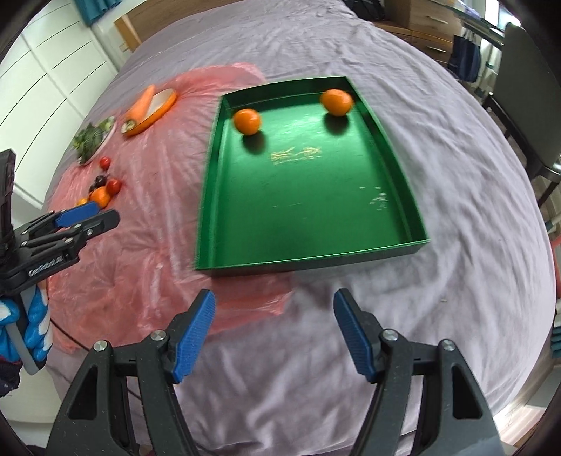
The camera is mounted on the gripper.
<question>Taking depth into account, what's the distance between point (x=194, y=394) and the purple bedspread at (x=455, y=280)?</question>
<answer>29.5 centimeters</answer>
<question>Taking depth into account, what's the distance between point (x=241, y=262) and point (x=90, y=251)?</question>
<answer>29.7 centimeters</answer>
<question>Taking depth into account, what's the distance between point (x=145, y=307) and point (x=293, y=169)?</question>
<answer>23.7 centimeters</answer>
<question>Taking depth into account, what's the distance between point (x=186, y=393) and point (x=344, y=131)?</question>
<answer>38.0 centimeters</answer>
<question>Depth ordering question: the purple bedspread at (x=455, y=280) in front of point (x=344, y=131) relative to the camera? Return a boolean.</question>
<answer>True</answer>
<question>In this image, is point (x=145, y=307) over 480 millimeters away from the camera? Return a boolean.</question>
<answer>False</answer>
